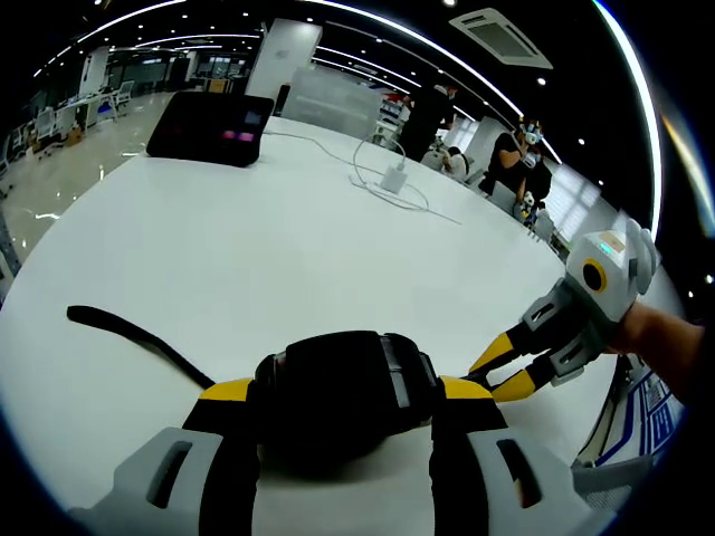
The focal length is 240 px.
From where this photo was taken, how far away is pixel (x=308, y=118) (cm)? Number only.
88.3
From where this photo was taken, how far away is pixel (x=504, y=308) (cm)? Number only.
32.8
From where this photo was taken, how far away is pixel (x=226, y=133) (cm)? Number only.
32.1
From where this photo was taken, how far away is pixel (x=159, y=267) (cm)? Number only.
16.2
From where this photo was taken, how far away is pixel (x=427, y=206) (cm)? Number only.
53.8
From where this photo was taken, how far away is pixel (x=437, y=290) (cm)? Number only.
28.9
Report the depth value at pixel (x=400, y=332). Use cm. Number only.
21.7
